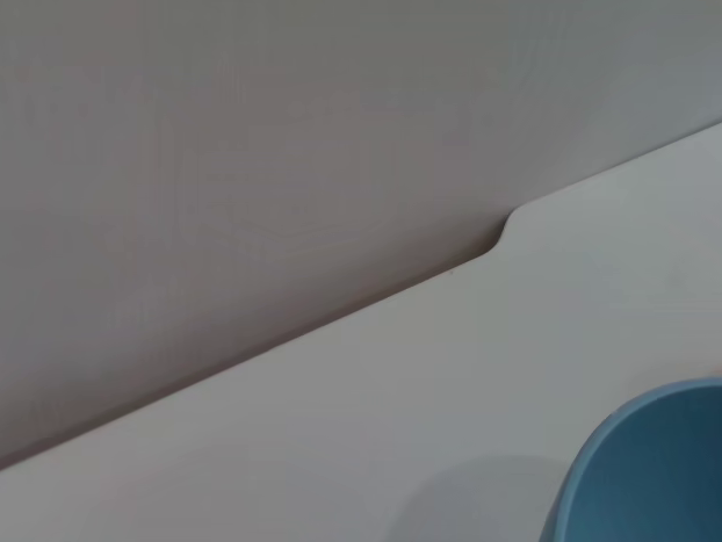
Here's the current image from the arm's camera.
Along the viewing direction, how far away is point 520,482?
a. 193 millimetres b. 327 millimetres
b.
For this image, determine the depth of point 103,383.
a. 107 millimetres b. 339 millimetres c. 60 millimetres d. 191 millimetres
b.
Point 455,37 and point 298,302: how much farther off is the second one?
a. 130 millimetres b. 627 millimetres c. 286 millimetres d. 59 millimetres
d.
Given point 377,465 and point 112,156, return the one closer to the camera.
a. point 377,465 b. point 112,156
b.
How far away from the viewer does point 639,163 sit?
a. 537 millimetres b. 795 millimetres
a.
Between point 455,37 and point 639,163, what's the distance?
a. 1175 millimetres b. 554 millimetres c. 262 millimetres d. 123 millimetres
c.
